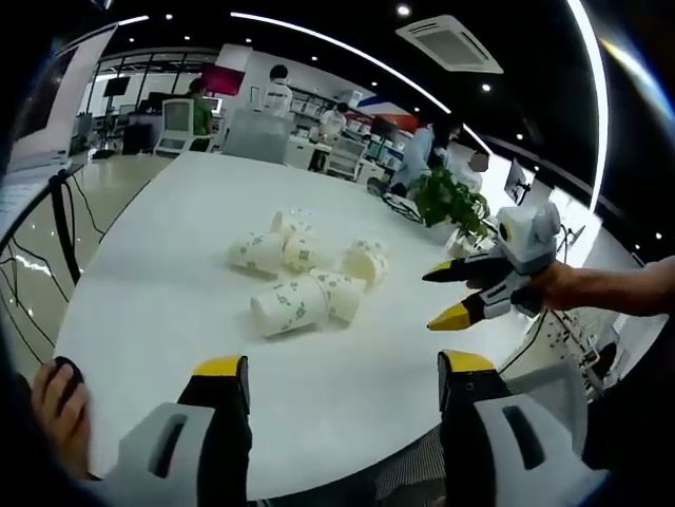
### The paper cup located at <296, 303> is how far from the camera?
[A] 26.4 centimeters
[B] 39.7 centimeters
A

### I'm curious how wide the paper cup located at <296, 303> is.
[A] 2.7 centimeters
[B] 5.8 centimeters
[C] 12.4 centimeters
B

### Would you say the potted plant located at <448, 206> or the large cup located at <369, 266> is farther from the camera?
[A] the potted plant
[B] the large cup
A

